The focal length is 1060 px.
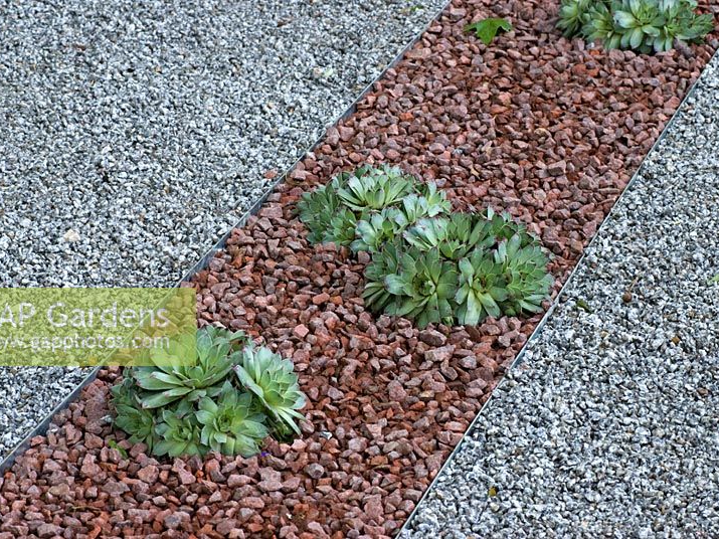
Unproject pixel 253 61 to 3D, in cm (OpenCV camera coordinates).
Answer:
(-44, -86, 439)

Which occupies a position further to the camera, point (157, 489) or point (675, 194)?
point (675, 194)

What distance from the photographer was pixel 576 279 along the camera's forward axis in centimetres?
346

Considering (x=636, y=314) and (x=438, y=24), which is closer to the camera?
(x=636, y=314)

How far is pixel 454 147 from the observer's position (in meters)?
4.01

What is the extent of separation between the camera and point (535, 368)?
3.16 meters

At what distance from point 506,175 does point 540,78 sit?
707 millimetres

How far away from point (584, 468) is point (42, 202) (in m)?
2.07

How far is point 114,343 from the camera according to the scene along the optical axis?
324 cm

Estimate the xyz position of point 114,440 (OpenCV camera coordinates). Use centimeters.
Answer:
(-68, 48, 294)

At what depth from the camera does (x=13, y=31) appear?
14.8ft

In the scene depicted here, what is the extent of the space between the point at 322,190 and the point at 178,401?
107cm

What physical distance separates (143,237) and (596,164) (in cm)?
166

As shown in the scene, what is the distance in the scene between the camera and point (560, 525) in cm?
272

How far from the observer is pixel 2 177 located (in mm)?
3815

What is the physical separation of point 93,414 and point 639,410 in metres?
1.55

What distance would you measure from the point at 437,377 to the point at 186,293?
87 centimetres

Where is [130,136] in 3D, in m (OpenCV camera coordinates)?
(-0.87, -0.50, 4.01)

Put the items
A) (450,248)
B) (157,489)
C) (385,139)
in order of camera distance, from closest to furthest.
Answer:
(157,489)
(450,248)
(385,139)

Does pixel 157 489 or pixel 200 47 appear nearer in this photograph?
pixel 157 489

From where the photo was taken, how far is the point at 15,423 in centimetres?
299

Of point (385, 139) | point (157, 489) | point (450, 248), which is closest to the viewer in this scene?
point (157, 489)

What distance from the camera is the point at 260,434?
9.50ft
